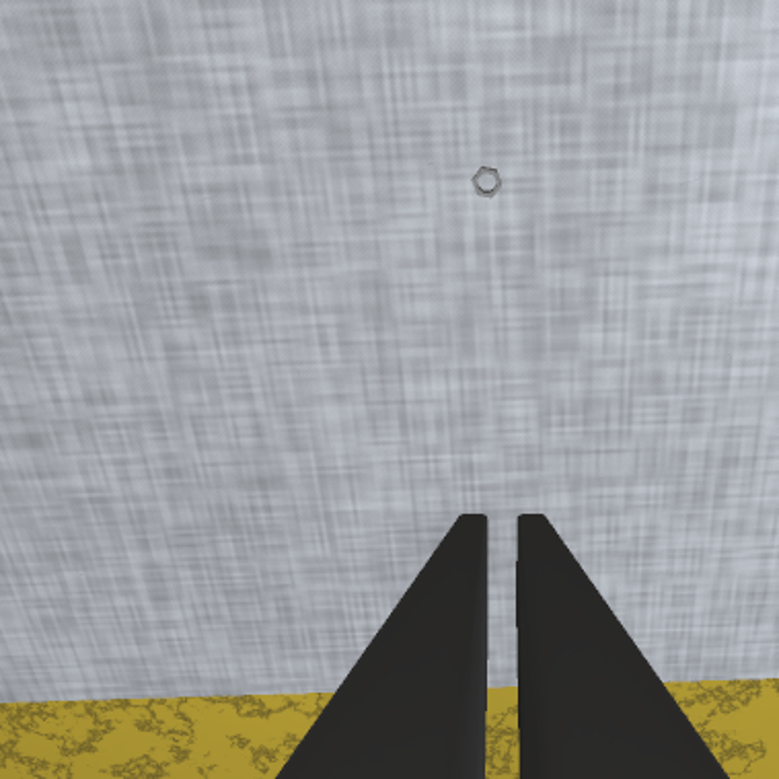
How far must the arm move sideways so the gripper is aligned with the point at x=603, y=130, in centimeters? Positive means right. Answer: +3.7
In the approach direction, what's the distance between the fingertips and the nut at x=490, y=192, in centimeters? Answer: 22.6
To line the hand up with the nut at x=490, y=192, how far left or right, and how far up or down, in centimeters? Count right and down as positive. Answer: (-0.4, -0.6)
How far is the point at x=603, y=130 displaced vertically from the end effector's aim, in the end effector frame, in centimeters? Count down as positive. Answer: -2.6
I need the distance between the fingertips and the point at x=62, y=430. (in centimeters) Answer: 31.2
